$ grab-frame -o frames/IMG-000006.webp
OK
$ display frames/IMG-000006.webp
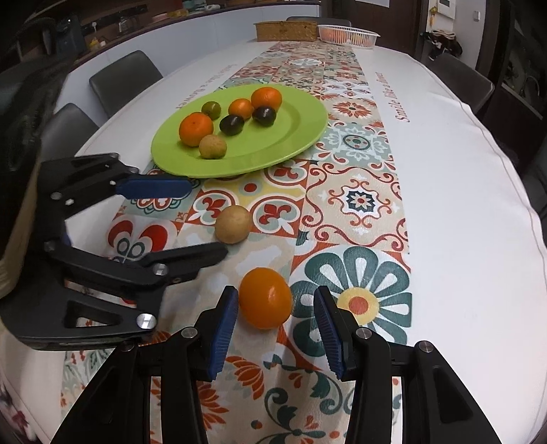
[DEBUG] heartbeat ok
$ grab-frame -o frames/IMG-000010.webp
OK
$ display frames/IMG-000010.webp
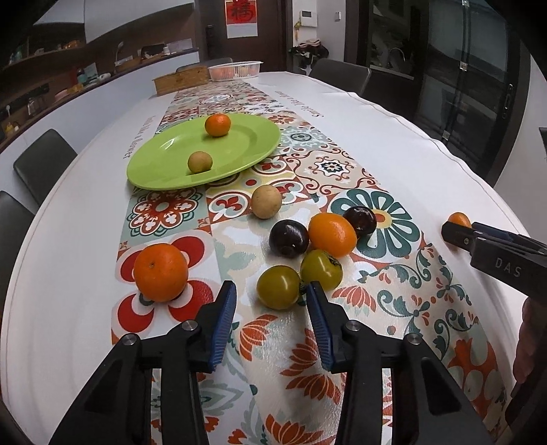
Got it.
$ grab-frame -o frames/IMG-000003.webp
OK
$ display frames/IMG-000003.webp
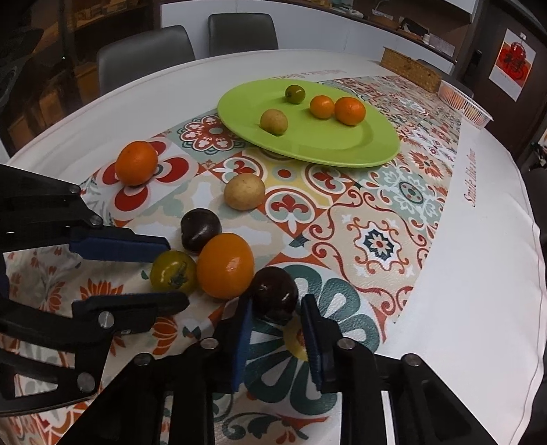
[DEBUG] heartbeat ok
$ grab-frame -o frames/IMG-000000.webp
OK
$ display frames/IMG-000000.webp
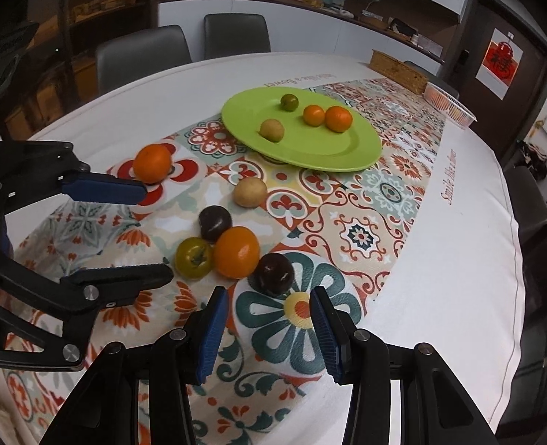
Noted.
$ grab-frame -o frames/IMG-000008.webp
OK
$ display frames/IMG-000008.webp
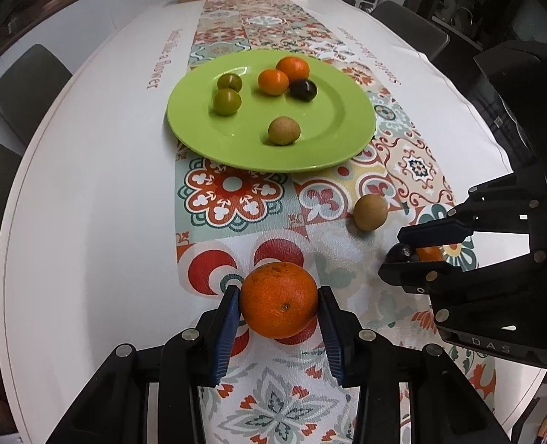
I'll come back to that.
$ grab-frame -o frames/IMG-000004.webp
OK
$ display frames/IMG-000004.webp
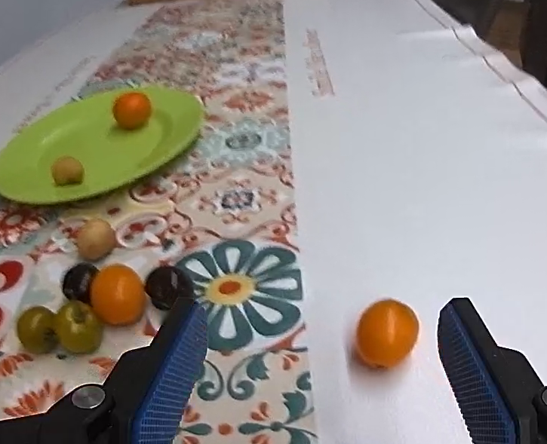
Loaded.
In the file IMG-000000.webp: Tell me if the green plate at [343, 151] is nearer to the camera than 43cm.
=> Yes
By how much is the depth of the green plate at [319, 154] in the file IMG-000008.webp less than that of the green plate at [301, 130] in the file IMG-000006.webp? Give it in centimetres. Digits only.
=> 3.7
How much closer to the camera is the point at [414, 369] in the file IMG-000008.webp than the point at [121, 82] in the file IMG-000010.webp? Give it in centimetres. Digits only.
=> 106.0
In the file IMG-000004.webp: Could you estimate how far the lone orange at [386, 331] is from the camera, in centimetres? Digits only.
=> 21.2
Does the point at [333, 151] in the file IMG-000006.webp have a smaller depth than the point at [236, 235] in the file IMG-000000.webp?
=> No
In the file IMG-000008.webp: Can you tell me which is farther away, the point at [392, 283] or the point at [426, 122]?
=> point at [426, 122]
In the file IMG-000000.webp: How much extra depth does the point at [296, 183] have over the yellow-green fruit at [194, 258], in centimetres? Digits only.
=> 8.6
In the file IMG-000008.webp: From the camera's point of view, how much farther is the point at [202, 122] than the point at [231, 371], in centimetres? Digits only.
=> 6.9
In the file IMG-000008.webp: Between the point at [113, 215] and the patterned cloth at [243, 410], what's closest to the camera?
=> patterned cloth at [243, 410]
